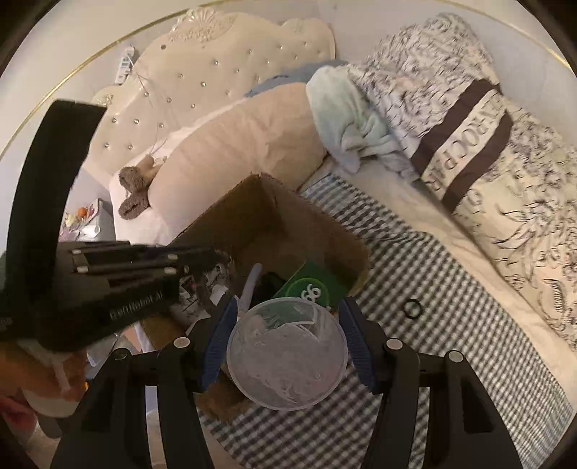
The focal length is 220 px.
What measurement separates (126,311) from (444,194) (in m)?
0.480

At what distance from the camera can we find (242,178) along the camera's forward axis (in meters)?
0.436

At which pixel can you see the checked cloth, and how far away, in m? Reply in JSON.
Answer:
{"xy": [451, 324], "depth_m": 0.300}

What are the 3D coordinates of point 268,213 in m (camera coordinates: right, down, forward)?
(-0.036, -0.053, 0.403)

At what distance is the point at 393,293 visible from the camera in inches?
14.07

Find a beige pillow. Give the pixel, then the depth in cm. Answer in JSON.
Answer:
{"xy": [234, 151], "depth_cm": 45.6}

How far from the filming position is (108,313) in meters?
0.062

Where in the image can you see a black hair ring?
(412, 307)

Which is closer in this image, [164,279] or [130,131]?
[164,279]

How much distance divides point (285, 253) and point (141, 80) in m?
0.981

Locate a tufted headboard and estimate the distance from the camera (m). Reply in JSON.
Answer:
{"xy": [216, 71], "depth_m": 0.789}

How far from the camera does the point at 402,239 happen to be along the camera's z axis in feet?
1.325

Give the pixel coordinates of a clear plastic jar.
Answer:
(287, 357)

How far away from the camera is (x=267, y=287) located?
34.2cm

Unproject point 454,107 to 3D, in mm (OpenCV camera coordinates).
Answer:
(315, -256, 274)

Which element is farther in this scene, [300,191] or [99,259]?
[300,191]

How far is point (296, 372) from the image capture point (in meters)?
0.098

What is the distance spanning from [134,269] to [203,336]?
0.056 metres

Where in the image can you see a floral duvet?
(486, 118)

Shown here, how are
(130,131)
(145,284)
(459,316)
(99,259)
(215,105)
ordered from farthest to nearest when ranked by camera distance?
(215,105), (130,131), (459,316), (99,259), (145,284)

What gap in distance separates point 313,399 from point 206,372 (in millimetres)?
59

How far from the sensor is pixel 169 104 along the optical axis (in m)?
0.758

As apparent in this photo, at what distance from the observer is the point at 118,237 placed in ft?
1.782
